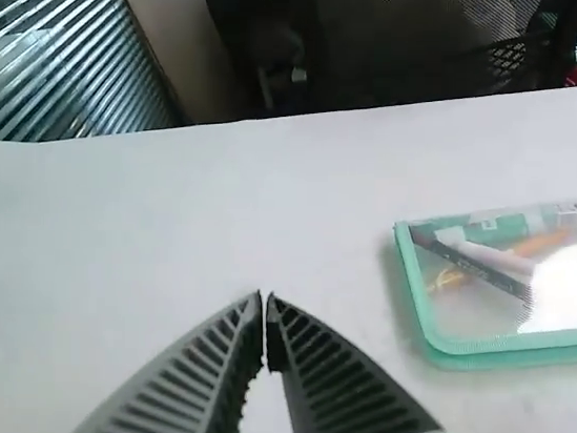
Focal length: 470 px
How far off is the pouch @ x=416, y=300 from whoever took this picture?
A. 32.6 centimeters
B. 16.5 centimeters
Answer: A. 32.6 centimeters
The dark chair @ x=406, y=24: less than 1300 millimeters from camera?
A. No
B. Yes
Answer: B. Yes
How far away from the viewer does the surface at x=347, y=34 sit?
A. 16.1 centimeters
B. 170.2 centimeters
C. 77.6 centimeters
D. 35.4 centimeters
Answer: C. 77.6 centimeters
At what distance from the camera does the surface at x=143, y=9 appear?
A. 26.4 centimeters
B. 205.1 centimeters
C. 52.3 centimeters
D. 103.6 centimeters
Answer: D. 103.6 centimeters
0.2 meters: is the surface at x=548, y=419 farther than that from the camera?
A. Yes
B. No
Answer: A. Yes
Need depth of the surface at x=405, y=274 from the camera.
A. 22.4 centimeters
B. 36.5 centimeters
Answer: B. 36.5 centimeters
